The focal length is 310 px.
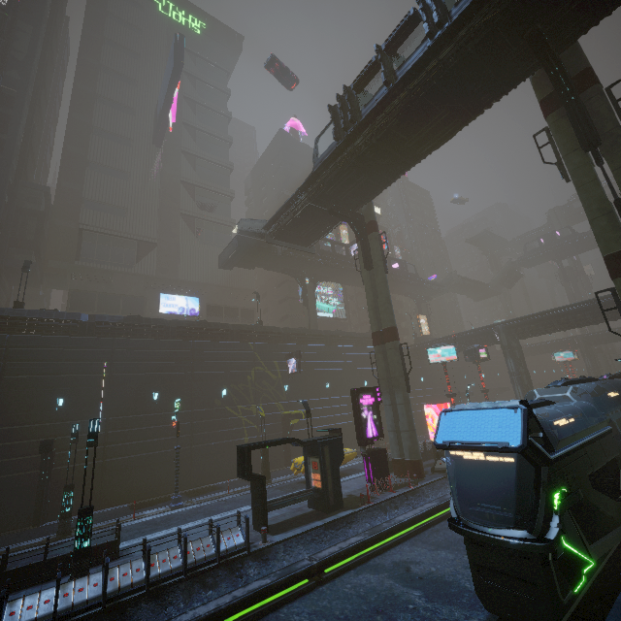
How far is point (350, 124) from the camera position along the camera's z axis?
19.7 meters

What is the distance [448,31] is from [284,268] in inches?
1165

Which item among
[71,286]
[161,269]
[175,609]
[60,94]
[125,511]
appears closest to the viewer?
[175,609]

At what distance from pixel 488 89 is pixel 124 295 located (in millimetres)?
41572

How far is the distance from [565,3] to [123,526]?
32.6 metres

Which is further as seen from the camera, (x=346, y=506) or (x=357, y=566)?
(x=346, y=506)

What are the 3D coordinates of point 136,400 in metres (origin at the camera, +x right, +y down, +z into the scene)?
(-13.59, 7.00, 24.22)

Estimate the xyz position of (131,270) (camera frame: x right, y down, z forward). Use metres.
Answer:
(-23.68, -5.33, 41.06)

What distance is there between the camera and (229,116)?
59.6m

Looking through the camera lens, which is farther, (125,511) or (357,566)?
(125,511)

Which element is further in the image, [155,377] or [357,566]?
[155,377]

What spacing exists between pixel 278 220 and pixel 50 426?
871 inches

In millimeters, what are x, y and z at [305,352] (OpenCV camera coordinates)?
(-597, 4724, 34750)

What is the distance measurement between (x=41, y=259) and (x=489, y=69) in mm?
50814

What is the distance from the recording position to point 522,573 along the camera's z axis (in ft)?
24.6

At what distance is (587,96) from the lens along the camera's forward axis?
48.0 feet

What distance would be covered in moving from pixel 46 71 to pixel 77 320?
46785 mm

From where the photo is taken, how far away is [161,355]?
85.4 ft

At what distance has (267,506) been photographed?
1520 cm

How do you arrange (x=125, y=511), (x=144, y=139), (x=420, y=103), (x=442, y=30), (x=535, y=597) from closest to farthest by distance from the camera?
1. (x=535, y=597)
2. (x=442, y=30)
3. (x=420, y=103)
4. (x=125, y=511)
5. (x=144, y=139)

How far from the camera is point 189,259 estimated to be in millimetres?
46219

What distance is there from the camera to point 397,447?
21.4 metres

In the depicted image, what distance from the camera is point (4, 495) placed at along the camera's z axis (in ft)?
61.8
